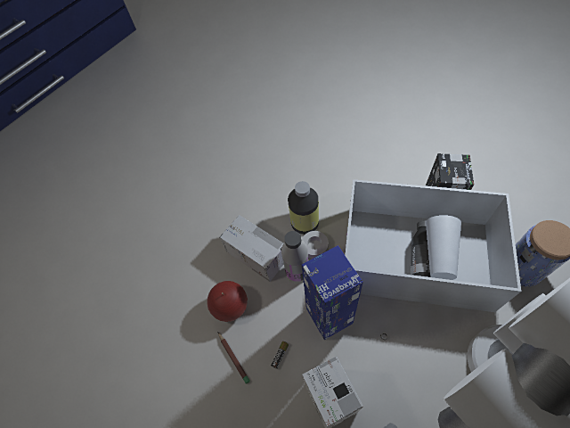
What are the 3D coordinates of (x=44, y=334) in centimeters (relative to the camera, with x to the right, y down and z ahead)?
(-50.2, 25.1, 82.7)

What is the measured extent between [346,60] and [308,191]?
588mm

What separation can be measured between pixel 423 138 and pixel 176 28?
89.5 centimetres

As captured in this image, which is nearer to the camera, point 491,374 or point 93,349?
point 491,374

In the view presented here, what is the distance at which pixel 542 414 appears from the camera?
405mm

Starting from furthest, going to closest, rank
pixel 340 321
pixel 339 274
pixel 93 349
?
pixel 93 349 → pixel 340 321 → pixel 339 274

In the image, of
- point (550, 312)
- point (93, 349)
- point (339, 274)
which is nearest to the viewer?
point (550, 312)

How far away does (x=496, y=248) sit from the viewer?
0.791m

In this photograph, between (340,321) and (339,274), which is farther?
(340,321)

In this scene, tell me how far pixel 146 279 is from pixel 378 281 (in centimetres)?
49.8

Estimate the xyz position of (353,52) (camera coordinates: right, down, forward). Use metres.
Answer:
(0.206, -0.489, 1.202)

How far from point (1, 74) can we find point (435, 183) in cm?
115.0

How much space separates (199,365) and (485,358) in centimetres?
52.6

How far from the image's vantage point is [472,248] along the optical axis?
0.845 m

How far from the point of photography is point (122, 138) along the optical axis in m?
1.095

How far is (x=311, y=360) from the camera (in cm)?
75.8

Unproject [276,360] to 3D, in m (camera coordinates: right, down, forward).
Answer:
(-0.016, 0.277, 0.750)

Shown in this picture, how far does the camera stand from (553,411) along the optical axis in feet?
1.335

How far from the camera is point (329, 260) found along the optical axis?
61.4 cm

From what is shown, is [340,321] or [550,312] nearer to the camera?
[550,312]

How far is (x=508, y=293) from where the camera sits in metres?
0.692

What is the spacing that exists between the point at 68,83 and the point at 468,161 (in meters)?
1.169

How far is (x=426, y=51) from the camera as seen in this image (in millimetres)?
1177
